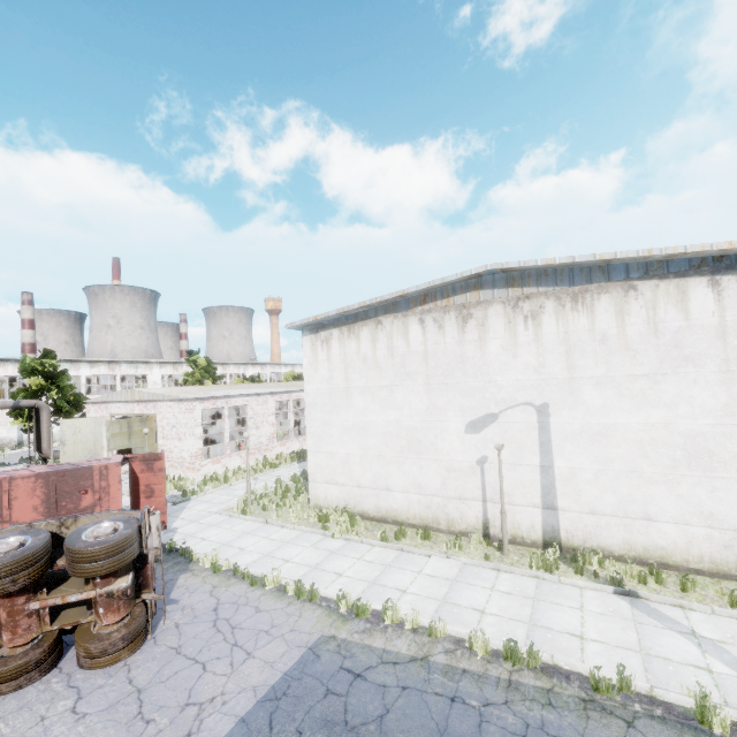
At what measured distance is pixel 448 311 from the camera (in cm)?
1293

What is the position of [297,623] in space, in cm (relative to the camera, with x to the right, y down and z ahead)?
(-164, 591, 854)

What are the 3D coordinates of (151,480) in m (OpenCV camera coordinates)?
(-8.53, 4.41, 14.48)

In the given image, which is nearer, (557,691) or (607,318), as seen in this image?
(557,691)

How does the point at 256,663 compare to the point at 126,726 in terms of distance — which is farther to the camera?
the point at 256,663

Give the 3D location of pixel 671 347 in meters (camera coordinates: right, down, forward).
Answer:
(8.14, -0.57, 9.89)

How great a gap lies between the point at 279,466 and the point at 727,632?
70.3 feet

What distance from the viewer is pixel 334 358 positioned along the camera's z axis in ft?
50.3

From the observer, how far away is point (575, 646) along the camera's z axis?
739 cm

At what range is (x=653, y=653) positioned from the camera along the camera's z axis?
7105mm

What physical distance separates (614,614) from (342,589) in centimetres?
643

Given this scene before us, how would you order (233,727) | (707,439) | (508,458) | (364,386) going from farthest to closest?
(364,386)
(508,458)
(707,439)
(233,727)

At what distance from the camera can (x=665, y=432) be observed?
996 centimetres

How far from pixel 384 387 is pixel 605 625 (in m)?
9.08

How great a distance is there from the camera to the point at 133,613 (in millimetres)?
8180

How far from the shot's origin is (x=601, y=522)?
10.7 meters

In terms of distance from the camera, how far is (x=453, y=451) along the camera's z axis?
12.8 meters

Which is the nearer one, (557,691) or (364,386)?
(557,691)

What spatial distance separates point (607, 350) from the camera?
10.6 metres

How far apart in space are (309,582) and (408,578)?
276 cm

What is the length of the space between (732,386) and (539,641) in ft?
25.8

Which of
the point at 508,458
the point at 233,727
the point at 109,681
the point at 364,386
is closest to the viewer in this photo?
the point at 233,727

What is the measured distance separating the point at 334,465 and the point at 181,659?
8332mm
